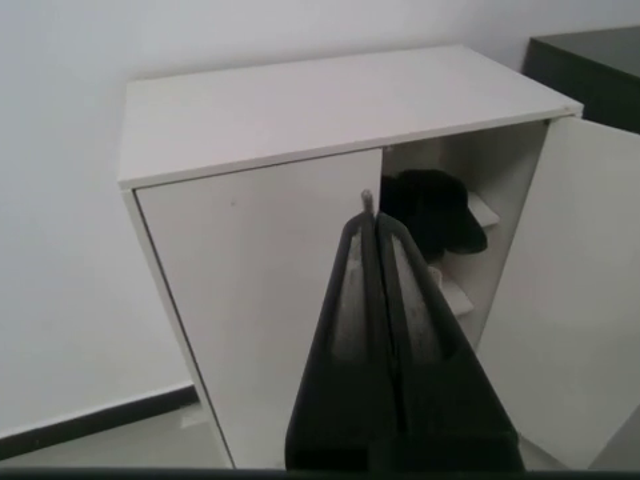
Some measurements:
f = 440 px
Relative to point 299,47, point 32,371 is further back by 20 cm.
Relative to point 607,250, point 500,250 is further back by 15 cm.
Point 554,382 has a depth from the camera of 65 cm.
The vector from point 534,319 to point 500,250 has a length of 11 cm.
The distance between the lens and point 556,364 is 63 cm.
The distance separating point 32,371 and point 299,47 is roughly 73 cm.
